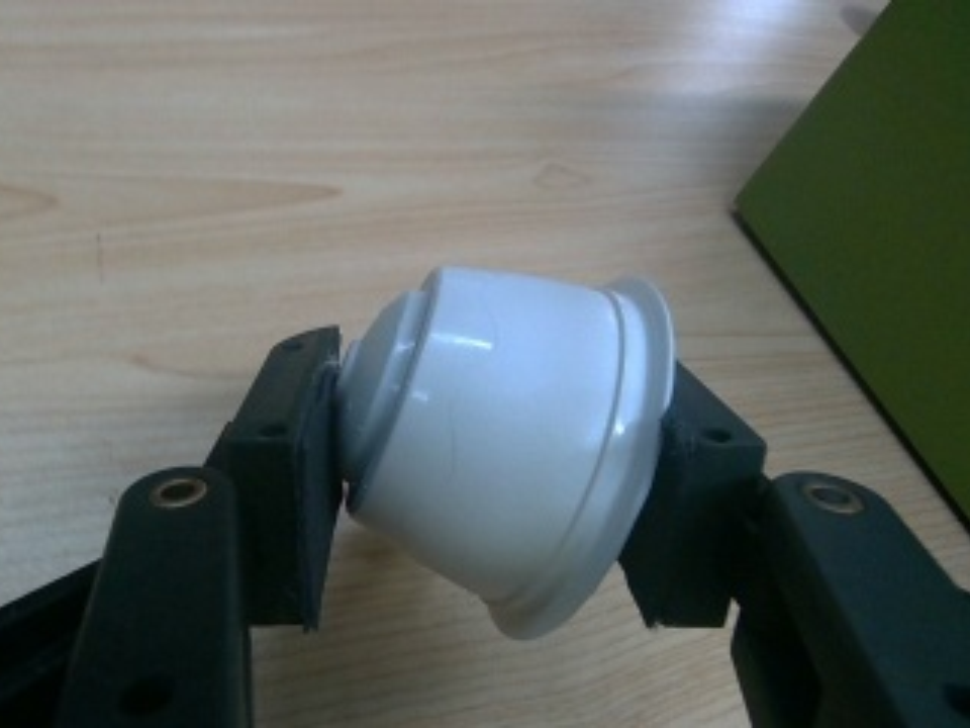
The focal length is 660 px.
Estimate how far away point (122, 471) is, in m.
0.127
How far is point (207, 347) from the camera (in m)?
0.146
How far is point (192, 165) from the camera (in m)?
0.177
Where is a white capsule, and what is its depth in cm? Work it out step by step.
Location: (510, 441)
Edges: (345, 442), (656, 465)
Span in pixels = √((656 − 345)² + (465 − 442)²) = 312 px
Actual span ≈ 3.7 cm
Depth = focal length × actual span / span in pixels = 660 × 3.7 / 312 = 7.8 cm
